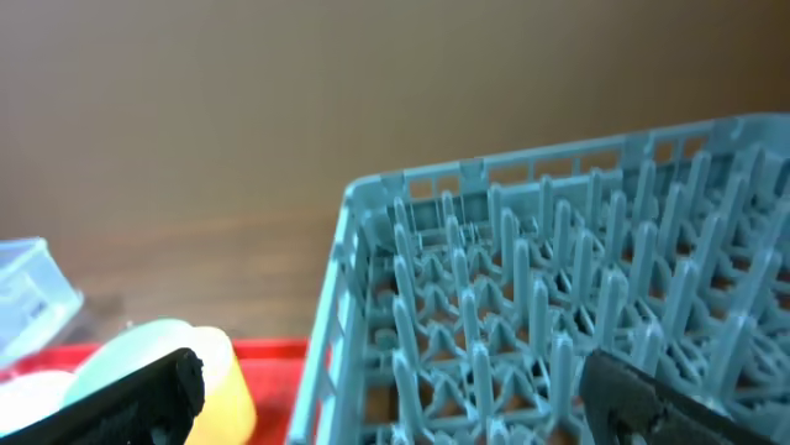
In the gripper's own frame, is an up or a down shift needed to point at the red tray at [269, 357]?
down
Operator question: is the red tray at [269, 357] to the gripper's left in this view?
yes
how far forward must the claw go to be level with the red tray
23.8 cm
